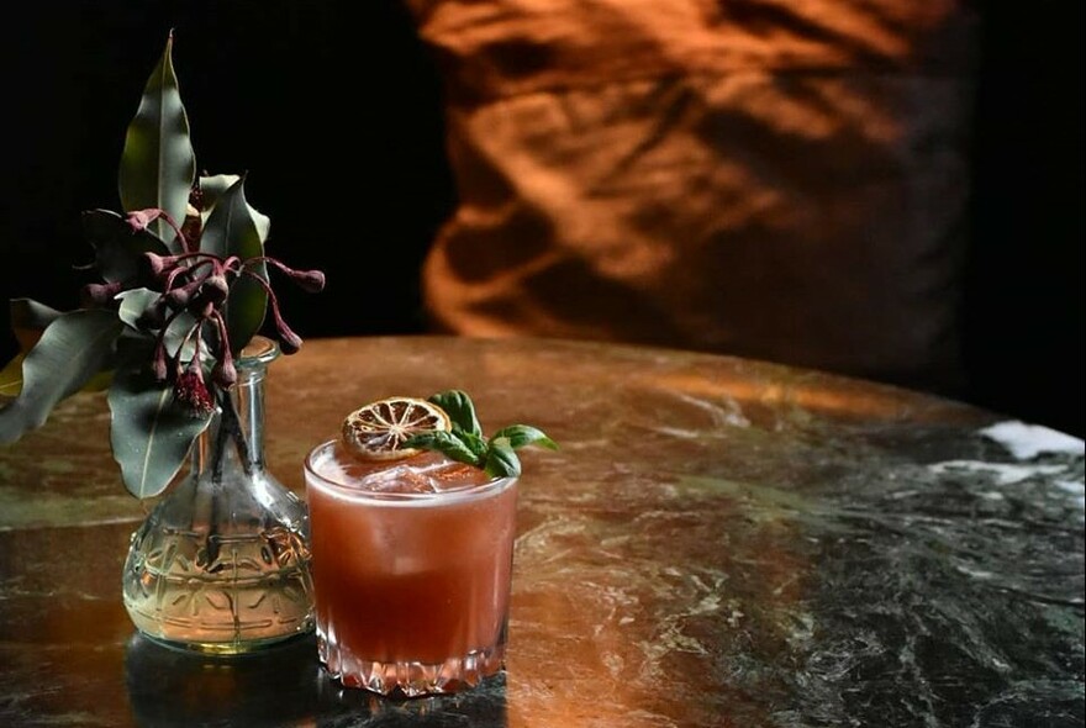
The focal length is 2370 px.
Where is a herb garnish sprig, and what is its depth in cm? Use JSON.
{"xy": [475, 441], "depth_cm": 92.6}
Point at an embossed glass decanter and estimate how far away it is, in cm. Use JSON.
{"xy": [225, 539], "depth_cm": 97.2}
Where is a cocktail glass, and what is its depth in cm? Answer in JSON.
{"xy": [409, 569], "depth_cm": 91.8}
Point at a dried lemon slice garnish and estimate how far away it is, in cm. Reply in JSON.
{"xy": [391, 427], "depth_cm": 93.1}
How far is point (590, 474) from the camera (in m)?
1.28
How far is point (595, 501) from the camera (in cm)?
123.0
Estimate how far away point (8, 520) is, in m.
1.17
